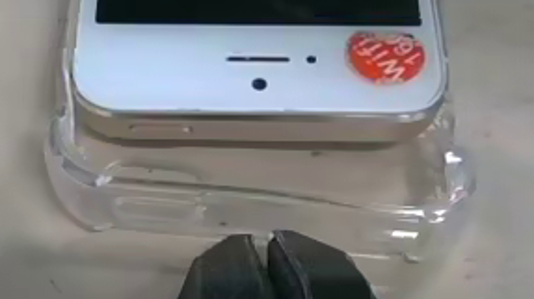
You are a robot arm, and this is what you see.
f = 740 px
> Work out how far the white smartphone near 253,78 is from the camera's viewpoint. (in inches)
Depth: 4.3 inches.
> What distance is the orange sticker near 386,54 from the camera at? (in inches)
It's about 4.3 inches away.
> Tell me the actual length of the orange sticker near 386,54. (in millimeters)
Around 11 millimeters, longest side.
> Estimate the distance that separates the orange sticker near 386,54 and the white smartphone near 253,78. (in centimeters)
Just about 2.0 centimeters.
